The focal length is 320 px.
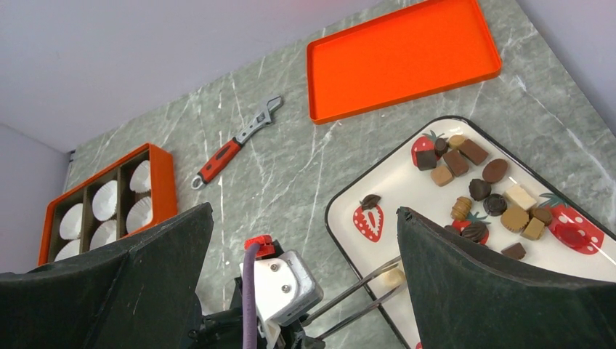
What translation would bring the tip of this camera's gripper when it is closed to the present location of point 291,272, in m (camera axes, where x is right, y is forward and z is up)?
(-0.011, 0.086, -0.055)

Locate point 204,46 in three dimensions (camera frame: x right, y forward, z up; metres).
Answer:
(-0.239, 0.686, 0.278)

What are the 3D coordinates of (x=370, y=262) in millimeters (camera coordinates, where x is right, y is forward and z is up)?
(81, 449, -128)

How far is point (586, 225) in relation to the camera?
36.2 centimetres

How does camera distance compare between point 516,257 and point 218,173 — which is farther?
point 218,173

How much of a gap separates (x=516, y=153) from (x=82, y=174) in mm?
981

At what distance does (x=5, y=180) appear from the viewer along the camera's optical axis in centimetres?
77.1

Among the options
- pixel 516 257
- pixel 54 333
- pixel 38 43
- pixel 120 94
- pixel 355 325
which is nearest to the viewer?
pixel 54 333

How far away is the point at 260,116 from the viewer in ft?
2.085

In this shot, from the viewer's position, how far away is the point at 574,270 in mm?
357

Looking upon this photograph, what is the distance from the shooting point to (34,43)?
630 millimetres

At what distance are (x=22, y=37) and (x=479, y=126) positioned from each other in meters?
0.858

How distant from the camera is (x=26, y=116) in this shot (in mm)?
789

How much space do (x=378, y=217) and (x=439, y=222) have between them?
0.279 feet

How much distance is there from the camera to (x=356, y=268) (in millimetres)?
443

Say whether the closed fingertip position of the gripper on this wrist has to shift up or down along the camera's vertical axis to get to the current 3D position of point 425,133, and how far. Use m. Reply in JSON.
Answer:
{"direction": "up", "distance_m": 0.080}

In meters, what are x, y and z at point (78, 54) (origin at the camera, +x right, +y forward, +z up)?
(-0.499, 0.661, 0.252)

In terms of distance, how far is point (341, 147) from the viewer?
0.546m

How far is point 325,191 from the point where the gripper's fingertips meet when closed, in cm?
37.7

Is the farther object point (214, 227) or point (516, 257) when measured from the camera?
point (214, 227)

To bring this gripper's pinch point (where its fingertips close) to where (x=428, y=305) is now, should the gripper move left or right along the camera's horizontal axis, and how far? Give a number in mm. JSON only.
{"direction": "right", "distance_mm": 45}

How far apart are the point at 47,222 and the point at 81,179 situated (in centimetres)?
14.7

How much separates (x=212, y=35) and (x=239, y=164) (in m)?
0.287

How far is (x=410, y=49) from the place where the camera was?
569 mm

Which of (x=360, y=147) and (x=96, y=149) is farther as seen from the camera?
(x=96, y=149)

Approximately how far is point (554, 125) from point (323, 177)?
0.340 metres

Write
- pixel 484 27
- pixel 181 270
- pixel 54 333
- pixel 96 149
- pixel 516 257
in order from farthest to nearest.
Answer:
pixel 96 149 > pixel 484 27 > pixel 516 257 > pixel 181 270 > pixel 54 333
